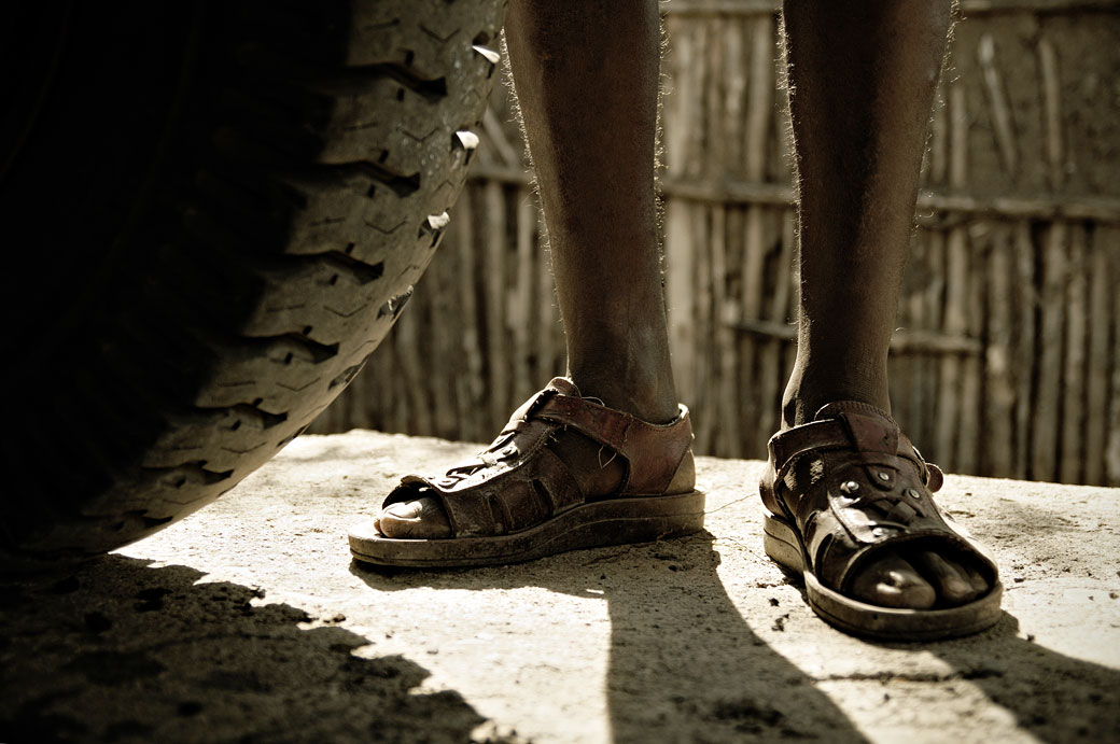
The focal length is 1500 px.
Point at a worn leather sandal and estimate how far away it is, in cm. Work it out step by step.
Pixel: (548, 492)
Edge pixels: (349, 539), (689, 455)
Size in pixels = sqrt((689 - 349)^2 + (539 - 455)^2) = 350 px
Real size: about 25.7 cm
Distance from the camera = focal length * real size / size in pixels = 1500 * 25.7 / 350 = 110.1 cm
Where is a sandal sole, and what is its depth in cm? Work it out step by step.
Pixel: (544, 534)
Edge pixels: (357, 558), (702, 515)
Size in pixels = sqrt((702 - 357)^2 + (558 - 515)^2) = 348 px
Real size: about 25.8 cm
Distance from the camera = focal length * real size / size in pixels = 1500 * 25.8 / 348 = 111.2 cm
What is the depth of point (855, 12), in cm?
102.1
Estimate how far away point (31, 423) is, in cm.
82.9
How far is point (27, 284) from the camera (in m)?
0.835
